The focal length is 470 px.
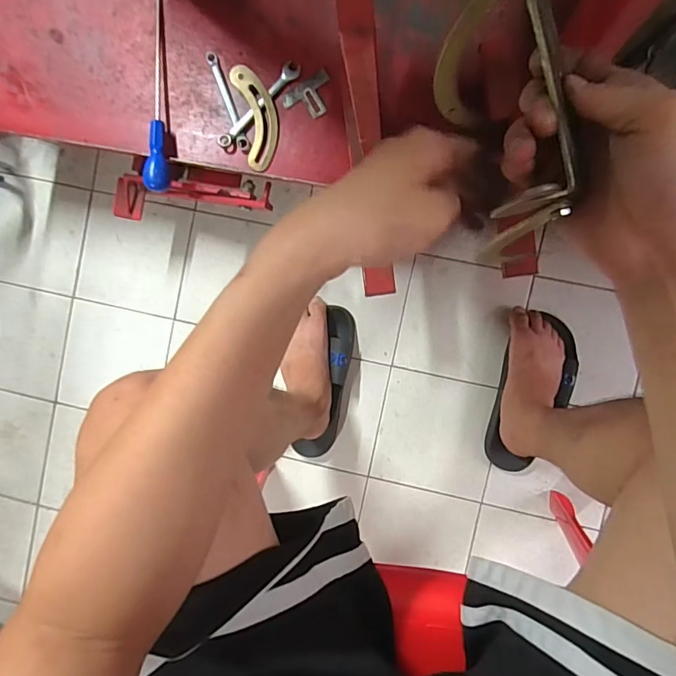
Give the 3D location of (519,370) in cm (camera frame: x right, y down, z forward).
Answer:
(27.7, 4.9, 71.5)

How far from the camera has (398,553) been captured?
82.9 centimetres

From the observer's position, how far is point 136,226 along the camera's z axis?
0.835 meters

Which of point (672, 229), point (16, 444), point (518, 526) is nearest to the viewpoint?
point (672, 229)

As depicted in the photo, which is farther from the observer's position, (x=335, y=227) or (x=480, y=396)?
(x=480, y=396)

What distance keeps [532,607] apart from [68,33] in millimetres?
856

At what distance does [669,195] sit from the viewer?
0.220m

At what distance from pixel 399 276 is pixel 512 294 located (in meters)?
0.190

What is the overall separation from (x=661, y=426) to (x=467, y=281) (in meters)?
0.553

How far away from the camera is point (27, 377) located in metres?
0.870

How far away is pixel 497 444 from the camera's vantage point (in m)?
0.776

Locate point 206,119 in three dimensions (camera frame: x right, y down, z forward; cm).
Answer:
(-17.9, -29.6, 63.6)

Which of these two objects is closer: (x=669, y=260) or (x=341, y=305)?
(x=669, y=260)

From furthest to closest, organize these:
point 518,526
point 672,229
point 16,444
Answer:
point 16,444 → point 518,526 → point 672,229

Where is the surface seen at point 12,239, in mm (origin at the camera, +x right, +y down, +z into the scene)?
(-587, -178, 846)

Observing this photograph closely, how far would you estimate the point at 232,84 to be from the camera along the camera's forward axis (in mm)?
618

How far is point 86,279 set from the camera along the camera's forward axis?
33.46 inches

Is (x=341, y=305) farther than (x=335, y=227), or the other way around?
(x=341, y=305)

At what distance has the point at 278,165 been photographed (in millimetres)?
633

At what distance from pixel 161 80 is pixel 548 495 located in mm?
867

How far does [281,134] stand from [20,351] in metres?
0.640

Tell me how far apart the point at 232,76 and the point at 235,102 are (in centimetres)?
3.1

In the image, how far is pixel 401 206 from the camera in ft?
0.761
